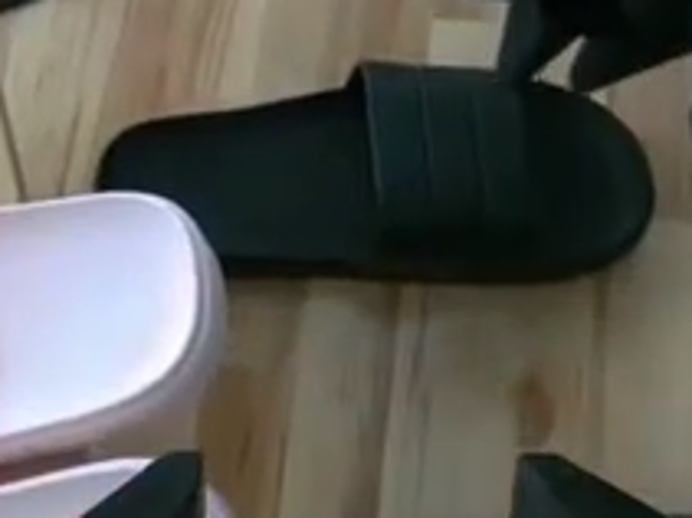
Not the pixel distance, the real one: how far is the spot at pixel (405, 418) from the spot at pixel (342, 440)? 0.031 meters
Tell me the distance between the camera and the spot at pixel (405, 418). 0.494 meters
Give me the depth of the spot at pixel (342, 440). 0.492 meters
